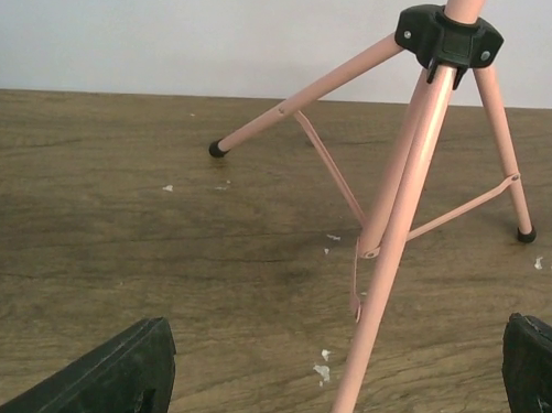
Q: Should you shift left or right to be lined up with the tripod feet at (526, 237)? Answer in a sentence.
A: The tripod feet at (526, 237) is positioned to the gripper's right.
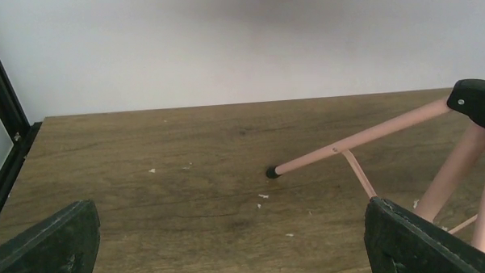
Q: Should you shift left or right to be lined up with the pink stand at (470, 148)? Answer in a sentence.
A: The pink stand is positioned to the gripper's right.
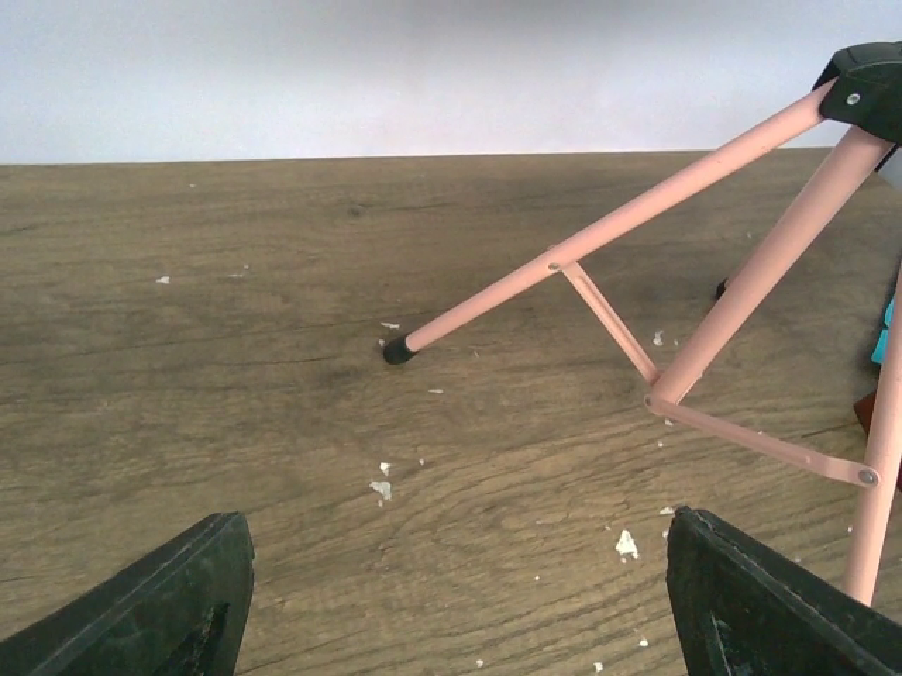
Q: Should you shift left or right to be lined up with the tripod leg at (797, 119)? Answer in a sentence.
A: The tripod leg at (797, 119) is positioned to the gripper's right.
